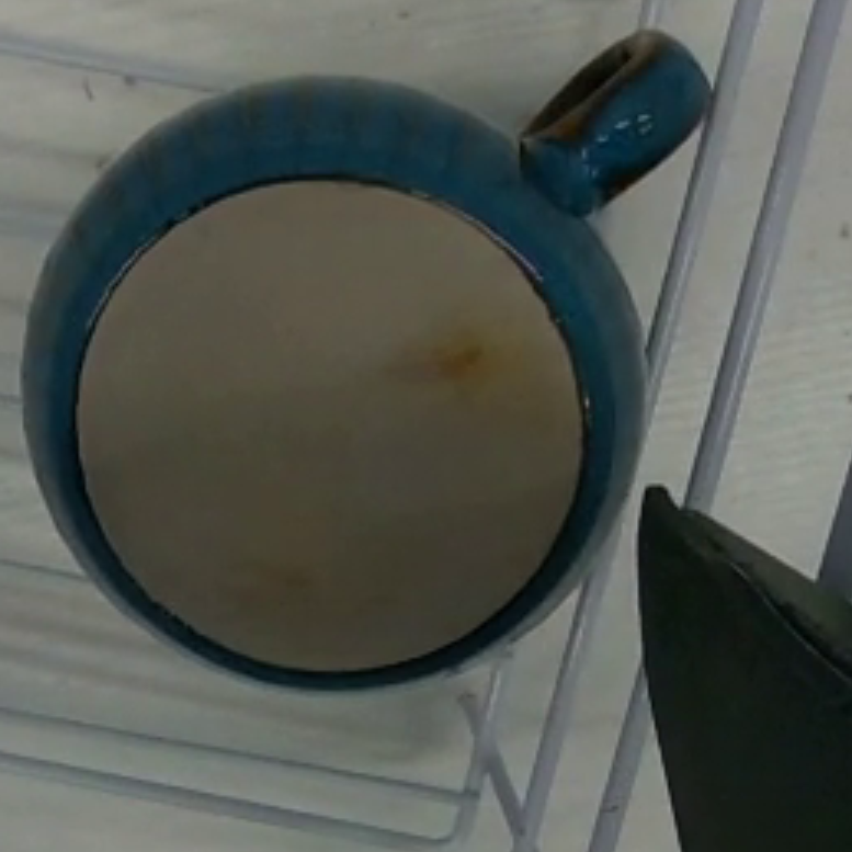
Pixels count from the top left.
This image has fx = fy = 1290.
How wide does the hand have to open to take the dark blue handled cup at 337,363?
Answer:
about 7.7 cm
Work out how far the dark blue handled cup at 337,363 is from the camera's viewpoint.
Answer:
about 15.3 cm
